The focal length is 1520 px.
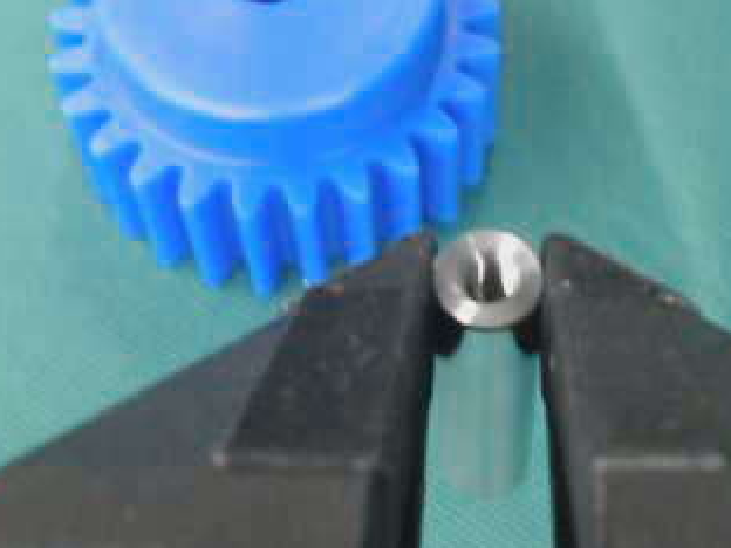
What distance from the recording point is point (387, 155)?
0.836 feet

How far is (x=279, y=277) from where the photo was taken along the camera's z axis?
0.909ft

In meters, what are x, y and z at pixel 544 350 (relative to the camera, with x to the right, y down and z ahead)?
(0.016, 0.007, 0.139)

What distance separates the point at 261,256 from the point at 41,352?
0.142ft

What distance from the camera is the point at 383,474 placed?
0.352 feet

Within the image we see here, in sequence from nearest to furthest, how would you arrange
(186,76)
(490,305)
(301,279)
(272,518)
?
(272,518) → (490,305) → (186,76) → (301,279)

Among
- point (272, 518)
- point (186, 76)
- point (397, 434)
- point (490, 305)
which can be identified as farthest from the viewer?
point (186, 76)

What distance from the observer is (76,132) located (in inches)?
10.43

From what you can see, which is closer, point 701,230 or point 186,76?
point 186,76

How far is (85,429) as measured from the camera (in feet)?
0.340

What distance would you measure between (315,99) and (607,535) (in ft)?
0.522

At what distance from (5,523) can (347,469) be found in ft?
0.071

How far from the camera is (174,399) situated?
0.109 m

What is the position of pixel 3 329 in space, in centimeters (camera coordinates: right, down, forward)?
(-6.4, 1.0, 27.5)

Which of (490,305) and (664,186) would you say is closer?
(490,305)

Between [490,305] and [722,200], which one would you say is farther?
[722,200]

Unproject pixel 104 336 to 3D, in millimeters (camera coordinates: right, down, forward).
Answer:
(-46, 11, 273)

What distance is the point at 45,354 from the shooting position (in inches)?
10.72

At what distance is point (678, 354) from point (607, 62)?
19.0 centimetres

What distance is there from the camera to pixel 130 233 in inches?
10.99

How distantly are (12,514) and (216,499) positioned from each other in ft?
0.038

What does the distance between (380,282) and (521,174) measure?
0.155 m

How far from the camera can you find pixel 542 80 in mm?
295
